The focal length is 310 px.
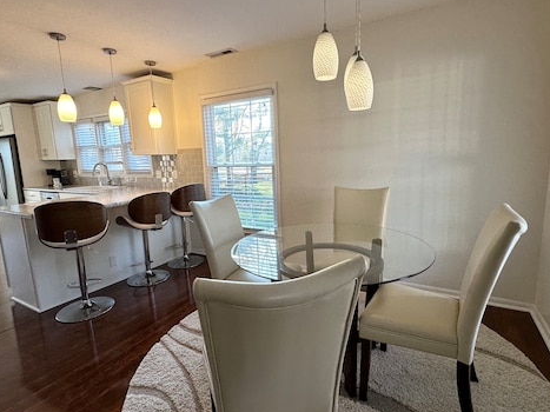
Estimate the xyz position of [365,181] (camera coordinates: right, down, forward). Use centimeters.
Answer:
(86, -23, 289)

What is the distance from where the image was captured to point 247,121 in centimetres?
351

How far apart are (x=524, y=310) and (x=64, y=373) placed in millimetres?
3360

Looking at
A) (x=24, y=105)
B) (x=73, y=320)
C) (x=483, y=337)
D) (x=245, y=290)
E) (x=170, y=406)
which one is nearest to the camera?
(x=245, y=290)

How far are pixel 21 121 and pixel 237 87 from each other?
170 inches

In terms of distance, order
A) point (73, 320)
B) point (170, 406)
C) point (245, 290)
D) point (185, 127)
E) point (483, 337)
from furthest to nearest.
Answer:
point (185, 127) > point (73, 320) > point (483, 337) > point (170, 406) > point (245, 290)

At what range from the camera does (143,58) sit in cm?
340

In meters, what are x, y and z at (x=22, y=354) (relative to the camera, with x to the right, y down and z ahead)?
(-1.75, 1.03, 2.17)

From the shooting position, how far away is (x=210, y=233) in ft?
6.84

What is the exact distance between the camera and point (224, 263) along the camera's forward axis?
85.2 inches

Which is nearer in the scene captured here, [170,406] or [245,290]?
[245,290]

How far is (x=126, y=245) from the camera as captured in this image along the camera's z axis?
3452 mm

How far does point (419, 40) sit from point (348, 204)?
1476 mm

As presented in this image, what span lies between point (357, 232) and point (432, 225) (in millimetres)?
792

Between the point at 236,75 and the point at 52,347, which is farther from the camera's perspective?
the point at 236,75

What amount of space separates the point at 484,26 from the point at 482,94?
1.63 ft

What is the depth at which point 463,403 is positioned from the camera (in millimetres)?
1414

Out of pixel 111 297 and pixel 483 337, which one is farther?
pixel 111 297

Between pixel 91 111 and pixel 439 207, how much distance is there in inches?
202

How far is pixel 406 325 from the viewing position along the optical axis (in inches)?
58.5

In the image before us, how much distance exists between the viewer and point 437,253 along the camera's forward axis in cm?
269

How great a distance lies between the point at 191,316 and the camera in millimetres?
2584

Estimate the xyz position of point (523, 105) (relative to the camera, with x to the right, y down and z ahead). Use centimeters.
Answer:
(184, -75, 223)
